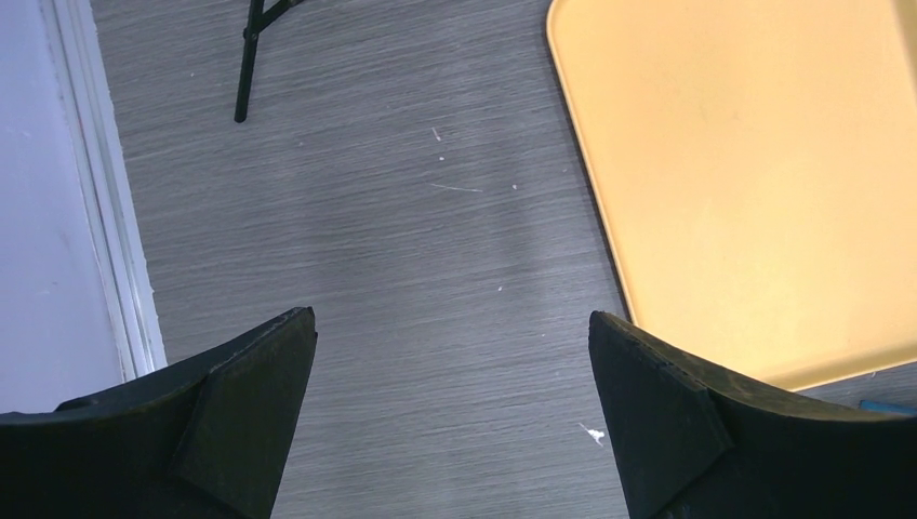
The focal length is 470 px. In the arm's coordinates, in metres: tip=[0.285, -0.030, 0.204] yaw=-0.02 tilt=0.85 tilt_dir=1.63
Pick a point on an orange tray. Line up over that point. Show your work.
Orange tray: pixel (743, 100)
Going straight down, the gripper lands at: (479, 281)
Error right in the picture ~ 0.178 m
Error up in the picture ~ 0.124 m
Picture right, in the arm's axes = (cos(yaw), sin(yaw)) = (cos(-0.02), sin(-0.02)) = (1.000, -0.020)
Picture up, in the arm's axes = (-sin(yaw), cos(yaw)) = (0.020, 1.000)
Move = error right * picture right + error up * picture up = 0.178 * (1.000, -0.020) + 0.124 * (0.020, 1.000) = (0.180, 0.120) m
Target = tip + move = (0.285, -0.030) + (0.180, 0.120) = (0.465, 0.090) m
Length of the move = sqrt(0.180**2 + 0.120**2) = 0.216 m
Lined up before the move (within 0.02 m)? 0.216 >= 0.02, so no
